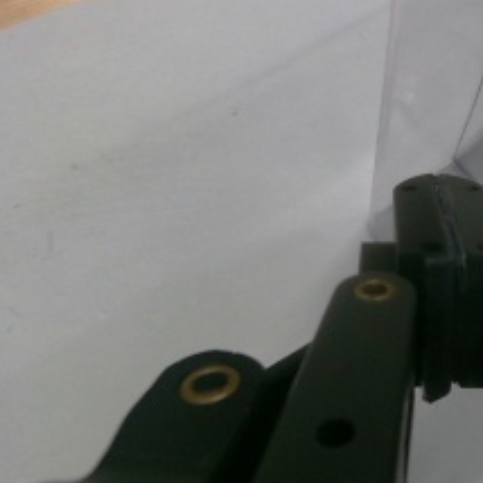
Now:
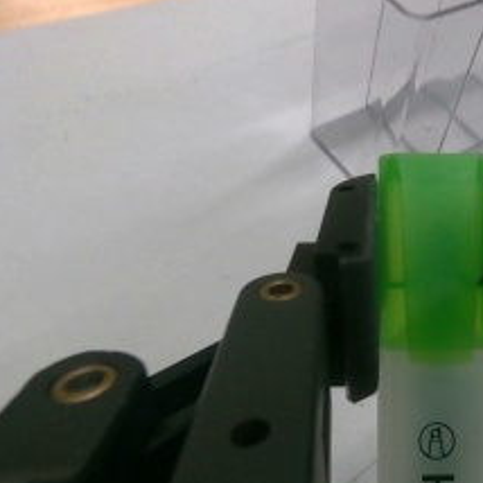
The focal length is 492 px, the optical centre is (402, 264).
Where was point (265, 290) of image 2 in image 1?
on the gripper
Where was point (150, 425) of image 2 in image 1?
on the gripper
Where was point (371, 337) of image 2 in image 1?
on the gripper
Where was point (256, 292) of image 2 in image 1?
on the gripper
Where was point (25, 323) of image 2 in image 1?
out of view
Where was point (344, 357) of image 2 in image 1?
on the gripper
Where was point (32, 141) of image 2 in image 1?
out of view
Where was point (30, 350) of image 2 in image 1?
out of view
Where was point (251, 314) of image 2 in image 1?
on the gripper
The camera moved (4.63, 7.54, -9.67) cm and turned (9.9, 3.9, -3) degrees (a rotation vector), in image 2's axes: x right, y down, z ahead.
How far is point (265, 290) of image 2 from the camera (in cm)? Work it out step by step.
Same point in image 1: it moves with the camera, so can't triangulate
Depth ≈ 7.8 cm
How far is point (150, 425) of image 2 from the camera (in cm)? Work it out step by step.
Same point in image 1: it moves with the camera, so can't triangulate
Depth ≈ 6.5 cm
